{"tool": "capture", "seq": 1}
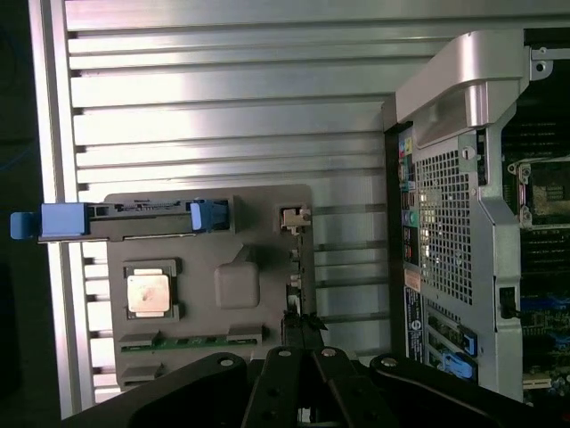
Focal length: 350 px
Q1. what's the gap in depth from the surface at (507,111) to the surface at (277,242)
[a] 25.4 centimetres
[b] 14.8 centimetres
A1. b

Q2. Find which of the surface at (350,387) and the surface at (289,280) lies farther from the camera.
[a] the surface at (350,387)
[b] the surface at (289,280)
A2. b

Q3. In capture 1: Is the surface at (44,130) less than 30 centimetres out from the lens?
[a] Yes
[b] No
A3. b

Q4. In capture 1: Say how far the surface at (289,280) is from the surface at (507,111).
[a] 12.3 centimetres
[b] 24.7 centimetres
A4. b

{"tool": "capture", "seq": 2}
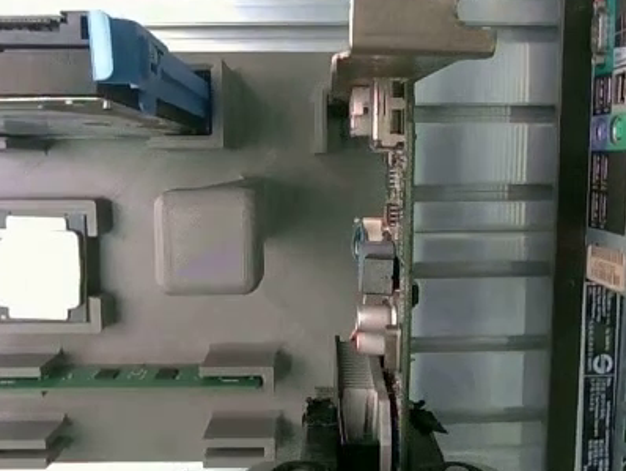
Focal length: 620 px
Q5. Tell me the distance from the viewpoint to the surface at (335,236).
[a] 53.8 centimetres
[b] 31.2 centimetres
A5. b

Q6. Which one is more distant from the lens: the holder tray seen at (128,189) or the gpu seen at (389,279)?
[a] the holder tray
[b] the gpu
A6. a

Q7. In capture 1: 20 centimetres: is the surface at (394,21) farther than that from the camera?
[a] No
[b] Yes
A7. b

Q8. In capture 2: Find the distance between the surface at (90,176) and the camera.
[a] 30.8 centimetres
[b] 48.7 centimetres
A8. a

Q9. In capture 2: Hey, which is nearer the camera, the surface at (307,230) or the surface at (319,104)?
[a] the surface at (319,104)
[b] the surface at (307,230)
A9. a

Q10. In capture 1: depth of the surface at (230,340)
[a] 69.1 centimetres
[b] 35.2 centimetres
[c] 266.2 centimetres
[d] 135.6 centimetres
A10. b

